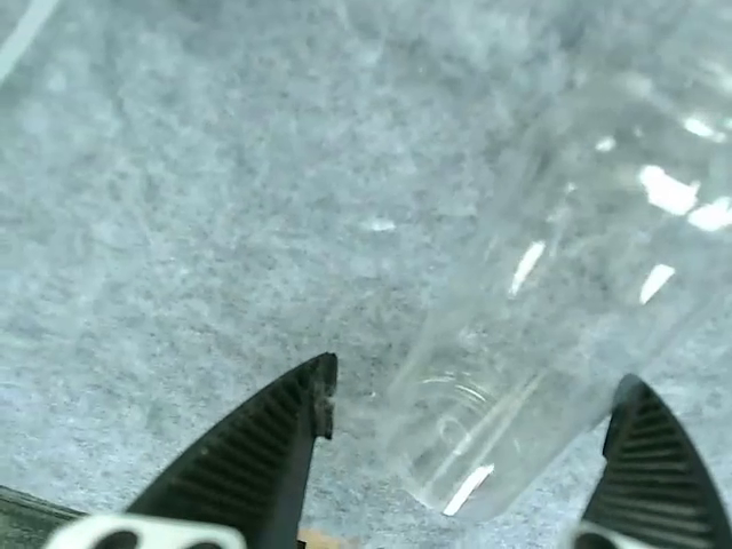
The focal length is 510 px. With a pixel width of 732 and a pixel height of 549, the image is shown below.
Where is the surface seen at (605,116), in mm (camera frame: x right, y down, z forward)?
(44, -31, 101)

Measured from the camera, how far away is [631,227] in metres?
0.115

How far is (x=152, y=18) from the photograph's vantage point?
0.320 ft

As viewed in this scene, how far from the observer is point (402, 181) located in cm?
11.3

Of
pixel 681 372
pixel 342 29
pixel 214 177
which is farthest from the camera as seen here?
pixel 681 372

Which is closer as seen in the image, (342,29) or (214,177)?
(342,29)

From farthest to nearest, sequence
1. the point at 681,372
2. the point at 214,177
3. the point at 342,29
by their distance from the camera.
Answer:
the point at 681,372, the point at 214,177, the point at 342,29

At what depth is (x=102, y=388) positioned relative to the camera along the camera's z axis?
0.163 m

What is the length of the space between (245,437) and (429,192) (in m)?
0.063

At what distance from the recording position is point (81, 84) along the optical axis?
10.6 cm

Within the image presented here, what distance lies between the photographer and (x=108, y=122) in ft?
0.362

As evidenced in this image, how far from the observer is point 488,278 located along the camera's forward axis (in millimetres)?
127

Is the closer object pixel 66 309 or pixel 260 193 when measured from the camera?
pixel 260 193

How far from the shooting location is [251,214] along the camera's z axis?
12.1 centimetres

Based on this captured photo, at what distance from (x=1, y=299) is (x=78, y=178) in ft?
0.170

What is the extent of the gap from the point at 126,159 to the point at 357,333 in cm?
7.0

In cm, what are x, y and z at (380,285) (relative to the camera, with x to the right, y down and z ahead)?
(0.0, 0.2, 13.0)

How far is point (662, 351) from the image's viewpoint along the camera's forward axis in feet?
0.447

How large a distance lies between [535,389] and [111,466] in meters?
0.153

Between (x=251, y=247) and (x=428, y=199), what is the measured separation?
1.77 inches

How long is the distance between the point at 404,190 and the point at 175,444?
0.125m

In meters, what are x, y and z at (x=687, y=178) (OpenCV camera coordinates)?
(0.064, -0.020, 0.107)

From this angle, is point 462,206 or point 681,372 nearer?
point 462,206
